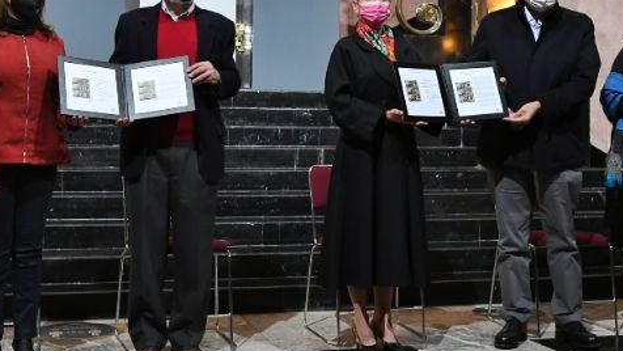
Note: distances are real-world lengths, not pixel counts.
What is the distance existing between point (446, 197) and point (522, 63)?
211 centimetres

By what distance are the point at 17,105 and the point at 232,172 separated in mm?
2650

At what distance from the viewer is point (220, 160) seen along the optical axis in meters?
4.41

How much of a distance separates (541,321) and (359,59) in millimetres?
1832

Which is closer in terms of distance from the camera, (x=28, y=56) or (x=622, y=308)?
(x=28, y=56)

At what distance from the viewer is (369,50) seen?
460cm

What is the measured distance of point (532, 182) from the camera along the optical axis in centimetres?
482

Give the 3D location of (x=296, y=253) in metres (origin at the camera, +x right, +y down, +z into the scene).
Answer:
(-0.09, 0.45, 5.98)

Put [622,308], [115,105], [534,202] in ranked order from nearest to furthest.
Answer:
[115,105], [534,202], [622,308]

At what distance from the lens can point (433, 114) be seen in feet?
14.4

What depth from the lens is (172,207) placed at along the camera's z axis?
14.5 feet

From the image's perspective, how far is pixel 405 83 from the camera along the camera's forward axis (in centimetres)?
439

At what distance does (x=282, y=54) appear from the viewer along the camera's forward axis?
10.2m

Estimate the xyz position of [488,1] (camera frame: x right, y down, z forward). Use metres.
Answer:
(1.50, -1.46, 8.52)

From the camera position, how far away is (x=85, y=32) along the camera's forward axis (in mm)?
9476

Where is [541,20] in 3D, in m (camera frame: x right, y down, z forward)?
(1.09, -0.74, 4.79)

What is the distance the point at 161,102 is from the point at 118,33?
0.46 m

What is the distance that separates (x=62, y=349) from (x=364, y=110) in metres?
1.77

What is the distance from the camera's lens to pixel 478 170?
23.5 feet

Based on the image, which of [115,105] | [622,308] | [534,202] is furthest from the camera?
[622,308]

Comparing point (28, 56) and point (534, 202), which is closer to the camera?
point (28, 56)

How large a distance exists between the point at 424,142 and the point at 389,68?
10.3ft

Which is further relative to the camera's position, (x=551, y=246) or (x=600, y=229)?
(x=600, y=229)
